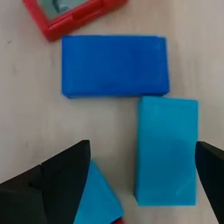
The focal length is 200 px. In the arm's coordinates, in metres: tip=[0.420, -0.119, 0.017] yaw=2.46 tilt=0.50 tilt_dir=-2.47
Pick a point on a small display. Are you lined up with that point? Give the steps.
Small display: pixel (72, 15)
Spot straight below the gripper: (139, 148)
Offset right in the picture ~ -0.040 m
Offset up in the picture ~ 0.078 m
Picture right, in the arm's axes = (cos(yaw), sin(yaw)) = (cos(2.46), sin(2.46)) = (-0.777, 0.630)
Picture up, in the arm's axes = (-sin(yaw), cos(yaw)) = (-0.630, -0.777)
Move = offset right * picture right + offset up * picture up = -0.040 * (-0.777, 0.630) + 0.078 * (-0.630, -0.777) = (-0.018, -0.086) m
Goal = tip + move = (0.420, -0.119) + (-0.018, -0.086) = (0.402, -0.205) m
Length of the move = sqrt((-0.018)**2 + (-0.086)**2) = 0.088 m
Lined up (within 0.02 m)? 0.088 >= 0.02, so no
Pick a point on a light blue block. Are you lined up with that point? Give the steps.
Light blue block: pixel (166, 149)
Spot straight below the gripper: (139, 148)
Offset right in the picture ~ 0.016 m
Offset up in the picture ~ 0.000 m
Picture right, in the arm's axes = (cos(yaw), sin(yaw)) = (cos(2.46), sin(2.46)) = (-0.777, 0.630)
Picture up, in the arm's axes = (-sin(yaw), cos(yaw)) = (-0.630, -0.777)
Move = offset right * picture right + offset up * picture up = 0.016 * (-0.777, 0.630) + 0.000 * (-0.630, -0.777) = (-0.012, 0.010) m
Goal = tip + move = (0.420, -0.119) + (-0.012, 0.010) = (0.408, -0.109) m
Length of the move = sqrt((-0.012)**2 + 0.010**2) = 0.016 m
Lined up (within 0.02 m)? 0.016 < 0.02, so yes
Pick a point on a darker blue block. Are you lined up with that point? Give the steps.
Darker blue block: pixel (114, 65)
Spot straight below the gripper: (139, 148)
Offset right in the picture ~ -0.016 m
Offset up in the picture ~ 0.048 m
Picture right, in the arm's axes = (cos(yaw), sin(yaw)) = (cos(2.46), sin(2.46)) = (-0.777, 0.630)
Picture up, in the arm's axes = (-sin(yaw), cos(yaw)) = (-0.630, -0.777)
Move = offset right * picture right + offset up * picture up = -0.016 * (-0.777, 0.630) + 0.048 * (-0.630, -0.777) = (-0.018, -0.047) m
Goal = tip + move = (0.420, -0.119) + (-0.018, -0.047) = (0.402, -0.166) m
Length of the move = sqrt((-0.018)**2 + (-0.047)**2) = 0.050 m
Lined up (within 0.02 m)? 0.050 >= 0.02, so no
